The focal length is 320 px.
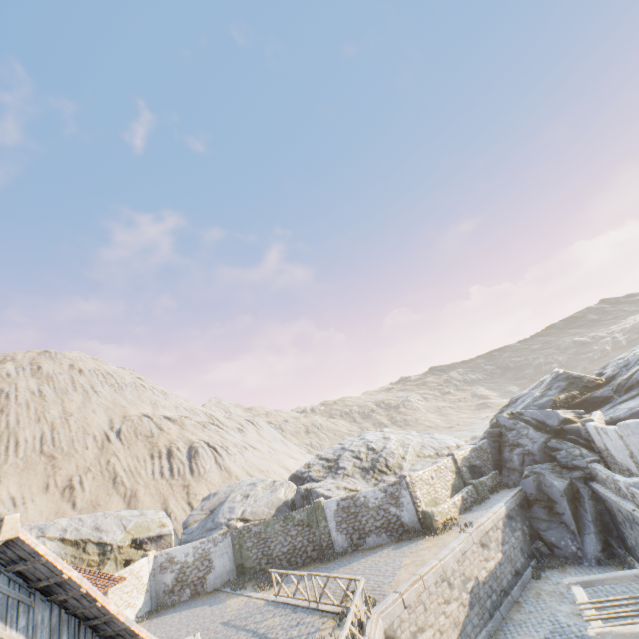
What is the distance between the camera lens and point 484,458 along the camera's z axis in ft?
86.8

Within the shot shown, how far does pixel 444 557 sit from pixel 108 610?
14055 mm

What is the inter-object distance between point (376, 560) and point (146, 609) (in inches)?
597

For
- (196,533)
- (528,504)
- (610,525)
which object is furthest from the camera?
(196,533)

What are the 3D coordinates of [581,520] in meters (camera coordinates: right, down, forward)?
(14.68, 11.27, 17.89)

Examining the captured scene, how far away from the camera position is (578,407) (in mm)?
26109

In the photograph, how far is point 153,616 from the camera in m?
19.3

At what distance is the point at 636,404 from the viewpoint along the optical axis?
69.6 feet

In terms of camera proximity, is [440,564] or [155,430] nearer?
[440,564]

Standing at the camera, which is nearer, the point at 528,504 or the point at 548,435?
the point at 528,504

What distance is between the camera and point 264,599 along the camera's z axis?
53.6ft

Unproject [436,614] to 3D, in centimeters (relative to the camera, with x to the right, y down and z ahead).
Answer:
(473, 1189, 1288)

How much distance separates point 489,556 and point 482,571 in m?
1.11

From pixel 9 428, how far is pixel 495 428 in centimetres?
6769

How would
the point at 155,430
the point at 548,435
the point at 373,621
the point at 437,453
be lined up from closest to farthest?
1. the point at 373,621
2. the point at 548,435
3. the point at 437,453
4. the point at 155,430

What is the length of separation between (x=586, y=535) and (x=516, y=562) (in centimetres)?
404

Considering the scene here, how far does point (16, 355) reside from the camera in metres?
74.3

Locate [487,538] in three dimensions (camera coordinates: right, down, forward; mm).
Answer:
(8902, 11597, 16906)

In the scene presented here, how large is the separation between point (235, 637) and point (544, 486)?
18.9 m

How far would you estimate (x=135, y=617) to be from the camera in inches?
754

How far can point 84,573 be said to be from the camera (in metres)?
15.7

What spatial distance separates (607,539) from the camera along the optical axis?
17.0m

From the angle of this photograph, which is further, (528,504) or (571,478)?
(528,504)
